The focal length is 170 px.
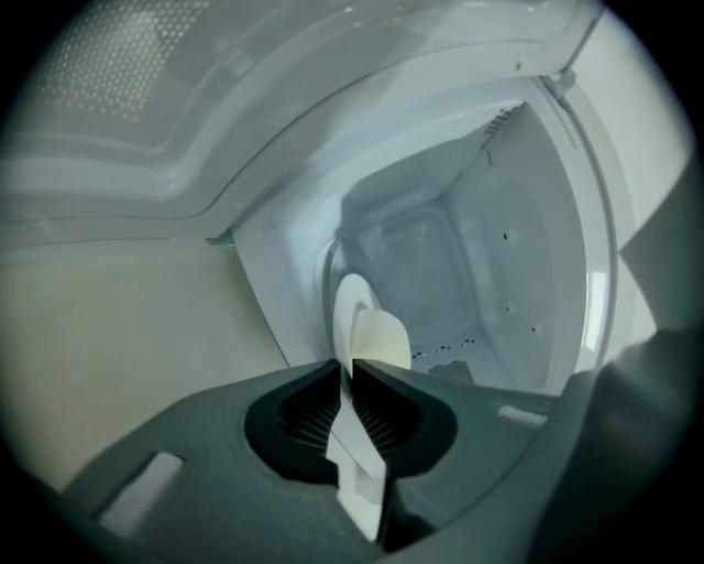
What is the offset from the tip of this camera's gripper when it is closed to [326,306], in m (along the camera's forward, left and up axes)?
(0.028, 0.029, 0.028)

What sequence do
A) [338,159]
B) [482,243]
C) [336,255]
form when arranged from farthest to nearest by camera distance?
[482,243] → [336,255] → [338,159]

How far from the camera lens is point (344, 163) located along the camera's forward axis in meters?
0.073

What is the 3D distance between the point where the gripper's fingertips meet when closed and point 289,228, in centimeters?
10.3

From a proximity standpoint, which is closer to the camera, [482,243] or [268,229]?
[268,229]

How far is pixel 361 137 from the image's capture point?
0.061 meters

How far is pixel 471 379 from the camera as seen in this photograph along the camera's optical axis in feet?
0.673

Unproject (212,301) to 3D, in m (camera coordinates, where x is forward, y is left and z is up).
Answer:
(0.098, 0.098, -0.017)

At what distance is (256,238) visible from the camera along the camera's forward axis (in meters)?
0.097

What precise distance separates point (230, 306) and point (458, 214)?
0.329 metres

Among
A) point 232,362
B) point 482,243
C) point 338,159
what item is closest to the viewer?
point 338,159

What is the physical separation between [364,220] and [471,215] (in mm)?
172

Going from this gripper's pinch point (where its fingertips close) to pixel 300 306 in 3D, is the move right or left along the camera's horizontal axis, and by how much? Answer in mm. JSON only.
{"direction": "left", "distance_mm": 41}

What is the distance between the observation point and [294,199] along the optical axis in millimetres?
89

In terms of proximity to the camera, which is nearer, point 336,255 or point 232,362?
point 232,362

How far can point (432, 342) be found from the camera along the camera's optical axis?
33.4 cm

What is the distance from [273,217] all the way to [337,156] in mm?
53

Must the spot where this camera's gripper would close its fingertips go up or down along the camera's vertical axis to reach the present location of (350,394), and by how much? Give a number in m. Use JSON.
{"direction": "down", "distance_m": 0.029}

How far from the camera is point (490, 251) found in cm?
19.7

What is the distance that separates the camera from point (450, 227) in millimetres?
282

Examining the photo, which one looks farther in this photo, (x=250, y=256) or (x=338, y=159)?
(x=250, y=256)

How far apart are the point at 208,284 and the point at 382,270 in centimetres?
29.7

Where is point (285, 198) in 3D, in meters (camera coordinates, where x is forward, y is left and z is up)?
(0.087, 0.037, 0.045)

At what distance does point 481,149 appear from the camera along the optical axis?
0.091 meters

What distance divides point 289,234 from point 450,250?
11.80 inches

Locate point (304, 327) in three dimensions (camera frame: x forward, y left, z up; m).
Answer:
(0.106, 0.031, -0.034)

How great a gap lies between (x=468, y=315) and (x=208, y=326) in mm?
410
